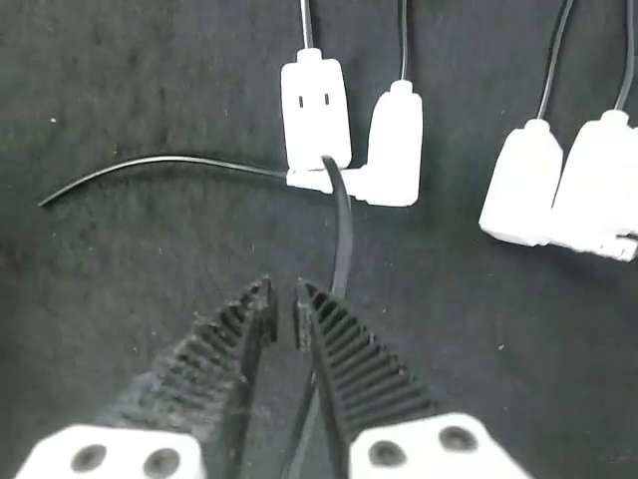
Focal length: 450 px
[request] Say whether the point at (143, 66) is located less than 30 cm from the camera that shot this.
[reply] Yes.
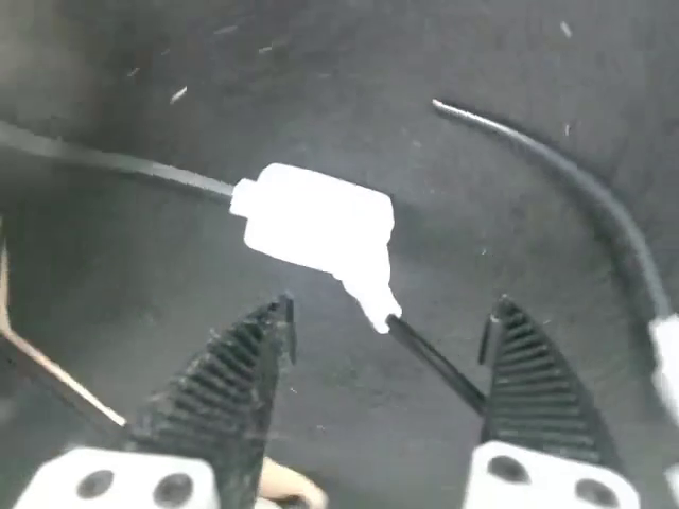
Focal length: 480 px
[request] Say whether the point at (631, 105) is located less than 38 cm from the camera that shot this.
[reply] Yes.
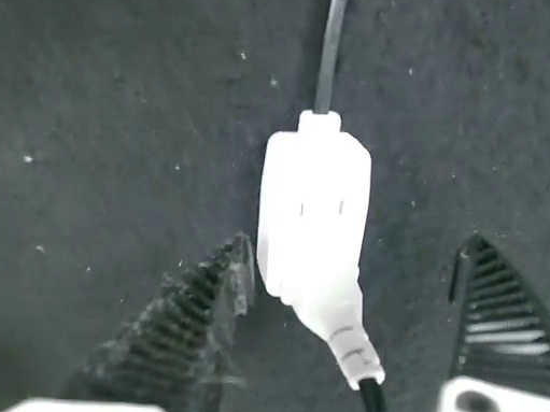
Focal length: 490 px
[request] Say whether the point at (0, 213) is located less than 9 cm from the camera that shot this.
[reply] No.
